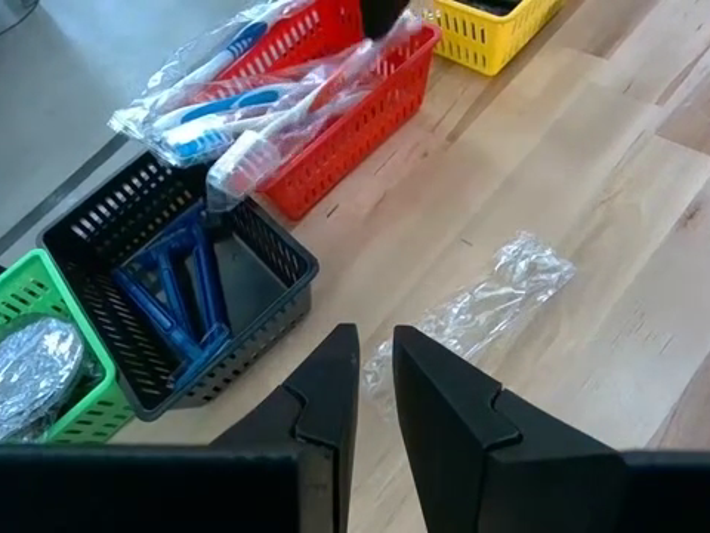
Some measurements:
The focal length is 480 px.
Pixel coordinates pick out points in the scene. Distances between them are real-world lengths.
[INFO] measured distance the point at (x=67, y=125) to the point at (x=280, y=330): 2031 millimetres.
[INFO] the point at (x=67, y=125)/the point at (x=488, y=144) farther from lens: The point at (x=67, y=125).
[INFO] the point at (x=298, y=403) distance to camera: 68 millimetres.
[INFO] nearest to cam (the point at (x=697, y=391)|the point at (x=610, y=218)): The point at (x=697, y=391).
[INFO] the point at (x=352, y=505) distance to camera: 234 millimetres.
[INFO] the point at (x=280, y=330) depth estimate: 266 millimetres.
